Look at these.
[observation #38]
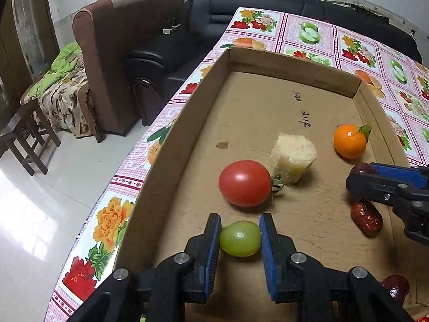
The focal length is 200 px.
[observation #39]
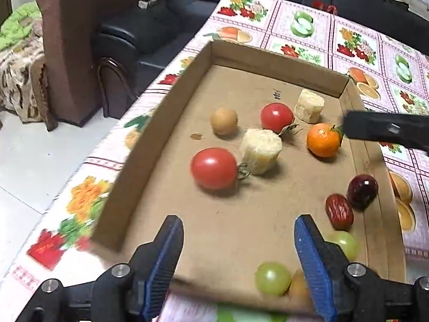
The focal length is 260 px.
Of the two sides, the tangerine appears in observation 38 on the right.
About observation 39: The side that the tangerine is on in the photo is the right.
